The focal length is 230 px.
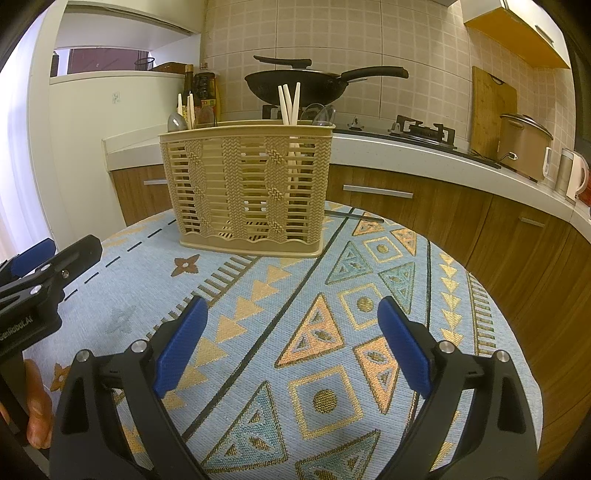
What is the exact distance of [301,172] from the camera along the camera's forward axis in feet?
0.690

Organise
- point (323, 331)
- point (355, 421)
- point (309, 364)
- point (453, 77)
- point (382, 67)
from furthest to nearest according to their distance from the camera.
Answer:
point (453, 77) → point (382, 67) → point (323, 331) → point (309, 364) → point (355, 421)

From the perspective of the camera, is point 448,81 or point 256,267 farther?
point 448,81

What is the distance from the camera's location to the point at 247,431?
0.348 feet

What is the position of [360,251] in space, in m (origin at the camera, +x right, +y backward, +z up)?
(0.082, -0.273, -0.014)

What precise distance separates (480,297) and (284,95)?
1.109 feet

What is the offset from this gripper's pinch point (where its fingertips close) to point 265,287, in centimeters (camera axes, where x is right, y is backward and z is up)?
(-3.0, -9.1, -1.1)

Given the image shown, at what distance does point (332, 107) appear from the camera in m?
0.602

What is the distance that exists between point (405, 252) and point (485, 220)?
0.350 m

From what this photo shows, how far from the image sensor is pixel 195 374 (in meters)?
0.138

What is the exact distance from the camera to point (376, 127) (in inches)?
33.20

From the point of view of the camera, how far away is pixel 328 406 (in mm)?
124

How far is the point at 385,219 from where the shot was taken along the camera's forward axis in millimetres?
347

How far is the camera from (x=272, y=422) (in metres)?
0.113

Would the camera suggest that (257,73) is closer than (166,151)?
No

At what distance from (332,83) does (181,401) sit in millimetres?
675

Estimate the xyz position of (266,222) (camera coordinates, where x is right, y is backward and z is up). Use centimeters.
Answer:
(-3.1, -24.5, 1.9)

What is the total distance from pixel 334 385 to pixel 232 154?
0.215 metres

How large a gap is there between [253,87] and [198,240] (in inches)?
20.65

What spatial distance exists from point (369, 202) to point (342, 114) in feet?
2.017

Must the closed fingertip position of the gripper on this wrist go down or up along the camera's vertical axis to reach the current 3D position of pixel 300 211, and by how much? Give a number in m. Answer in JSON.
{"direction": "up", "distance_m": 0.066}

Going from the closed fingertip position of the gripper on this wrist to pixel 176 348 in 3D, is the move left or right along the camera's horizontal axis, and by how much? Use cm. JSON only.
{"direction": "left", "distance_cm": 4.6}

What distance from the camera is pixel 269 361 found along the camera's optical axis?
0.506 feet

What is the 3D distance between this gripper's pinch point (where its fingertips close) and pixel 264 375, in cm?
6.8

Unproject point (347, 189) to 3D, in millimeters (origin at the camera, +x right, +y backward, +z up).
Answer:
(102, -422, 97)

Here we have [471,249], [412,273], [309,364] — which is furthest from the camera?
[471,249]

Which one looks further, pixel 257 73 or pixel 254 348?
pixel 257 73
